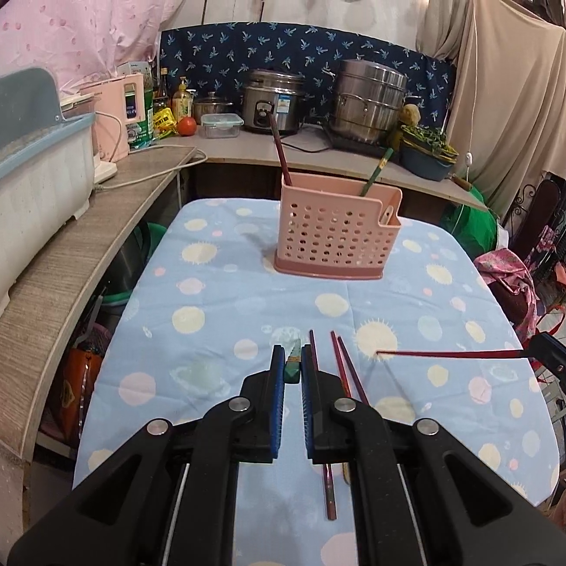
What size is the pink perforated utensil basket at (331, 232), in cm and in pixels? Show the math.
Actual size ≈ 15.9 cm
Opposite edges: (333, 278), (344, 178)
Size in the image = √((344 - 333)² + (278 - 178)²) = 101 px
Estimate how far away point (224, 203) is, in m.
0.573
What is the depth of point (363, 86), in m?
0.735
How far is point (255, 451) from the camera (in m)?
0.062
